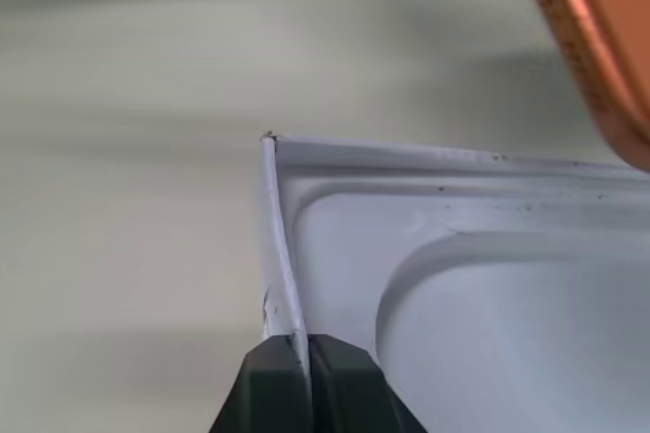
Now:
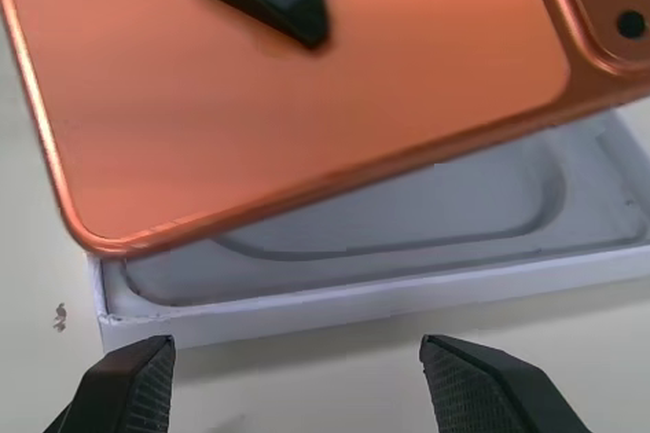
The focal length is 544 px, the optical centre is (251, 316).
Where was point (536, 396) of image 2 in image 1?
on the gripper
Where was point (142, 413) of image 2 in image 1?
on the gripper
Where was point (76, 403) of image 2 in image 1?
on the gripper
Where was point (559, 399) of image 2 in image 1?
on the gripper
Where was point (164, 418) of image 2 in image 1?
on the gripper
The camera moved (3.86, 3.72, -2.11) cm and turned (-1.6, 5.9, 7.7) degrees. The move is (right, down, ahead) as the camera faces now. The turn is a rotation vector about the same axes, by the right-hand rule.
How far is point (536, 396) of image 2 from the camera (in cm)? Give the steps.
Same point in image 1: it moves with the camera, so can't triangulate
Depth by eye: about 7.1 cm
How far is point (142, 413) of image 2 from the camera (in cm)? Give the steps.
Same point in image 1: it moves with the camera, so can't triangulate
Depth by eye: about 7.6 cm
